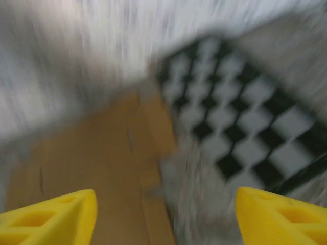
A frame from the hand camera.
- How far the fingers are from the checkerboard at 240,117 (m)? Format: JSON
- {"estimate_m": 0.295}
